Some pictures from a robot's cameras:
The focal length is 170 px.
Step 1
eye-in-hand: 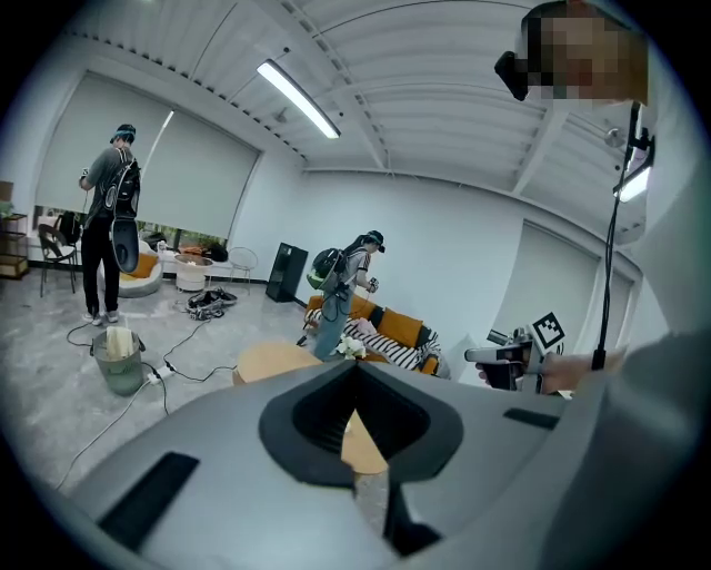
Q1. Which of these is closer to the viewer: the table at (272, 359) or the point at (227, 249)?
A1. Should be the table at (272, 359).

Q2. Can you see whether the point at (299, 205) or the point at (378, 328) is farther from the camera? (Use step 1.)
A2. the point at (299, 205)

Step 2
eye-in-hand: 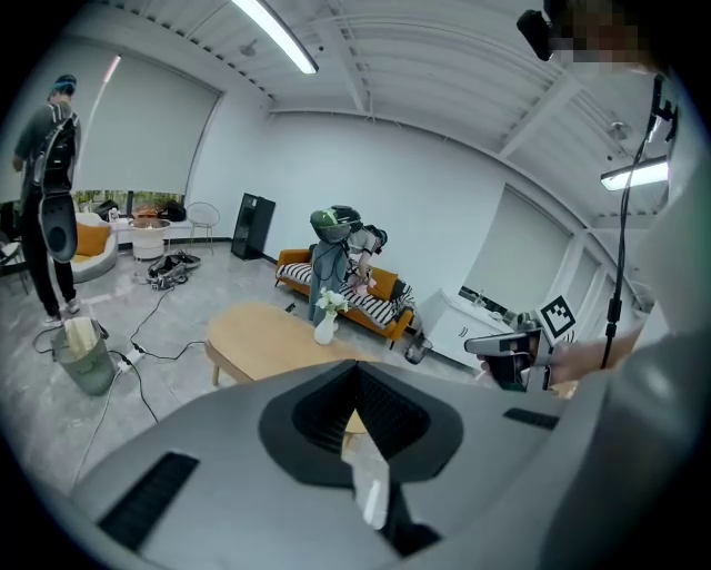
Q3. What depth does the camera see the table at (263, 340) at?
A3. Close to 2.5 ft.

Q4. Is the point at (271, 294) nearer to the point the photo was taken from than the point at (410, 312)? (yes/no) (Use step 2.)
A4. no

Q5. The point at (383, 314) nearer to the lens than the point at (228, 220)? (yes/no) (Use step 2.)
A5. yes

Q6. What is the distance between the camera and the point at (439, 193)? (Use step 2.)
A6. Roughly 6.3 ft.

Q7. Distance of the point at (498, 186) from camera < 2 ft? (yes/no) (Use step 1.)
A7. no

